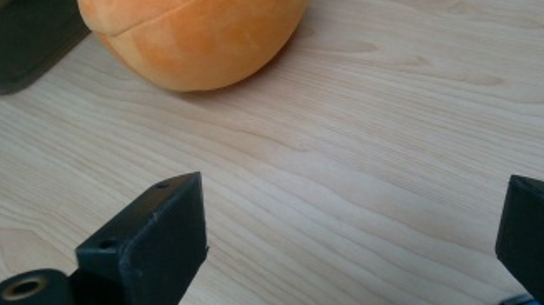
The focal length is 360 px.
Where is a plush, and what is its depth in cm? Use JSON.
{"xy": [196, 27], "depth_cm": 18.5}
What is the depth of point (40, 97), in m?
0.278
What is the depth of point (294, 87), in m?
0.244
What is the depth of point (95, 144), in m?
0.245
